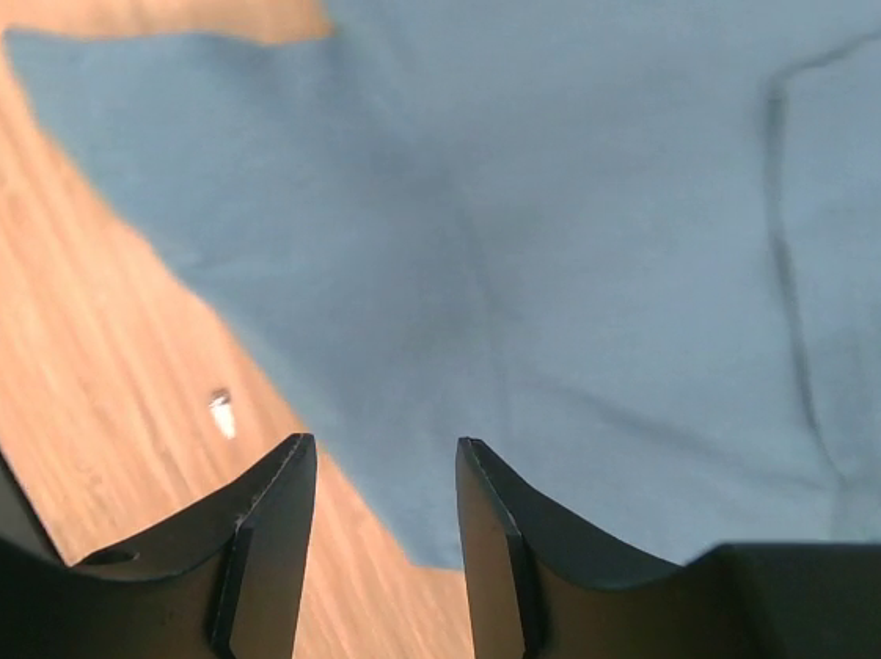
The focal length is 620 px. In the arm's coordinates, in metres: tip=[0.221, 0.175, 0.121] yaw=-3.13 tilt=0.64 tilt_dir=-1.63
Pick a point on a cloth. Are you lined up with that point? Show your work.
Cloth: pixel (514, 226)
Spot straight below the gripper: (372, 359)
Gap right in the picture ≈ 0.055 m
Gap up in the picture ≈ 0.053 m
Picture right, in the arm's axes = (cos(yaw), sin(yaw)) = (cos(-3.13), sin(-3.13)) = (-1.000, -0.012)
Picture up, in the arm's axes = (-sin(yaw), cos(yaw)) = (0.012, -1.000)
Move = gap right × picture right + gap up × picture up = 0.055 × (-1.000, -0.012) + 0.053 × (0.012, -1.000) = (-0.054, -0.054) m
New position = tip + move = (0.221, 0.175) + (-0.054, -0.054) = (0.167, 0.121) m
Distance to move = √((-0.054)² + (-0.054)²) = 0.076 m
Lined up (within 0.02 m)? 0.076 ≥ 0.02, so no
